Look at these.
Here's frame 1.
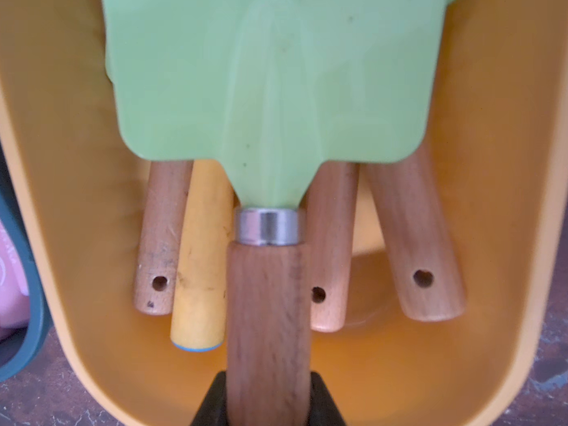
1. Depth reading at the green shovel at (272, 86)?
69 mm
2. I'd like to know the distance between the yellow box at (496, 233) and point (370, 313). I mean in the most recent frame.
74 mm
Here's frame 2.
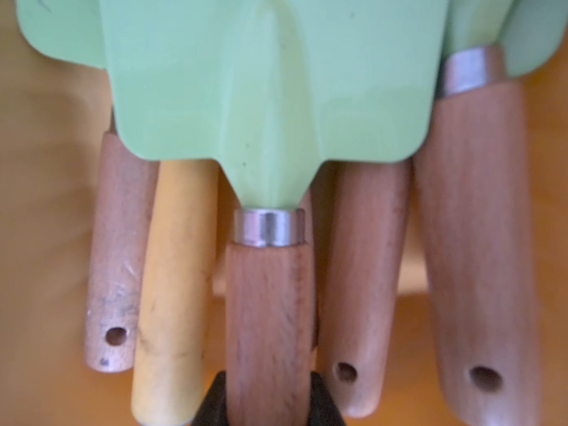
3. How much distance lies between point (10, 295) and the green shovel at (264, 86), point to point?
92 mm
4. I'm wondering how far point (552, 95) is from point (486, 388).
69 mm
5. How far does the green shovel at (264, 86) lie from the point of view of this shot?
63 mm
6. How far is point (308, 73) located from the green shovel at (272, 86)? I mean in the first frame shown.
10 mm
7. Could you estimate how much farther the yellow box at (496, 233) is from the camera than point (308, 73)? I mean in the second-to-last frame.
22 mm
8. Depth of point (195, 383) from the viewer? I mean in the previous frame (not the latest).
123 mm
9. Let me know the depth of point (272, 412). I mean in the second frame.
63 mm
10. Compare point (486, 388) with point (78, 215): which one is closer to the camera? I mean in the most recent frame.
point (486, 388)
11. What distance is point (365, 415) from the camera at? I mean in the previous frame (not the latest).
110 mm
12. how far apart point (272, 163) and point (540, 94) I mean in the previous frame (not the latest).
72 mm
